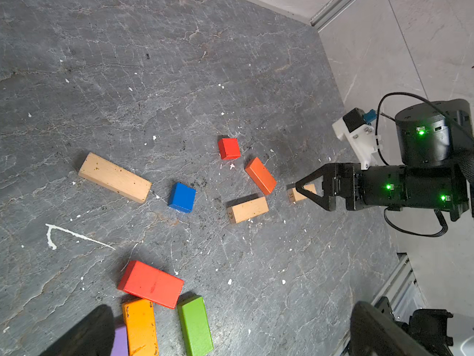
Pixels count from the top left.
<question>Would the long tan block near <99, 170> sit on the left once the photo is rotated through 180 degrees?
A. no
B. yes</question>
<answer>A</answer>
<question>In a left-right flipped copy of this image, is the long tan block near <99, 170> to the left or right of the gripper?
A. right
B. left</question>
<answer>A</answer>
